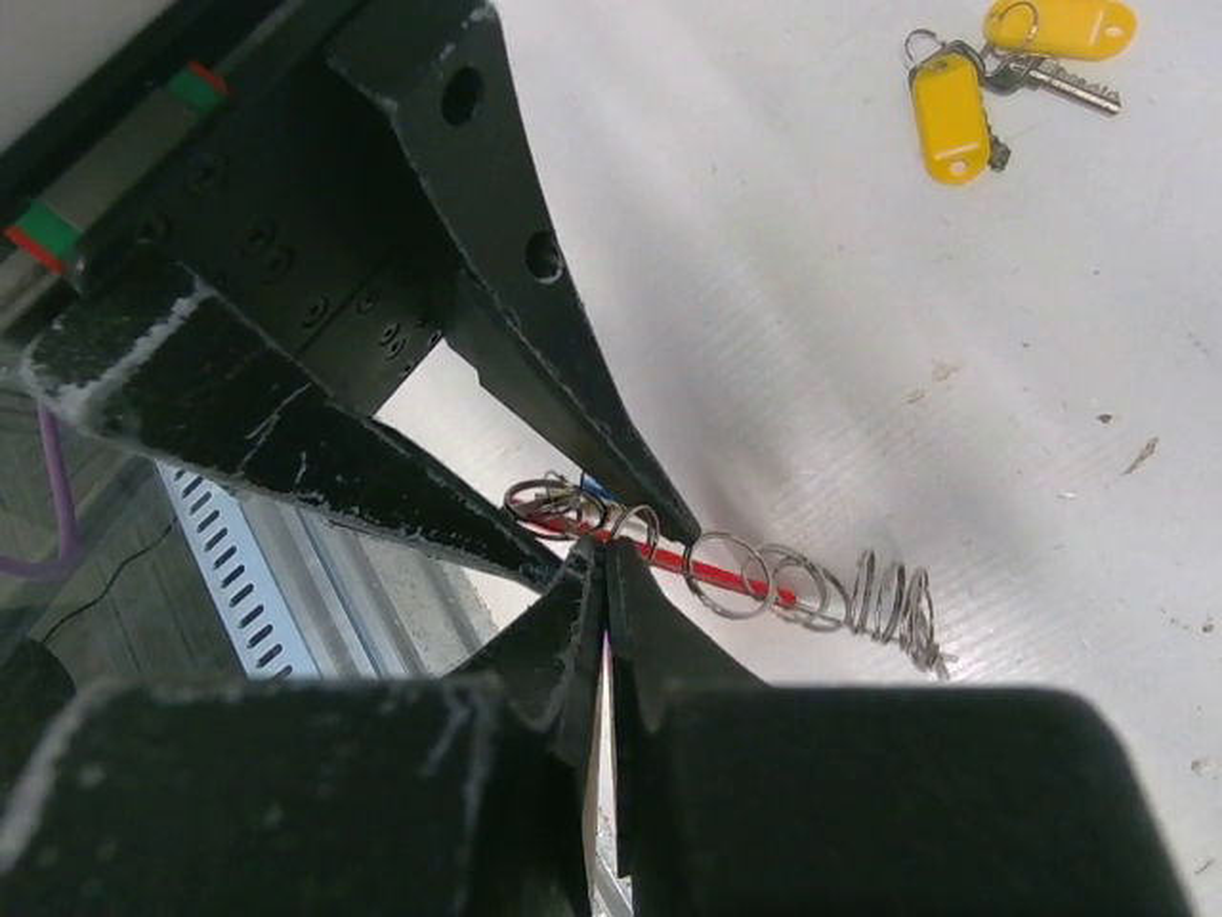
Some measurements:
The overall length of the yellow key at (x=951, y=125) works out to 2.0 in.
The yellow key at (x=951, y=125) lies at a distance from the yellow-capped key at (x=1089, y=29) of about 2.1 in.
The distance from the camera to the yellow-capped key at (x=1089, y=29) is 10.2 in.
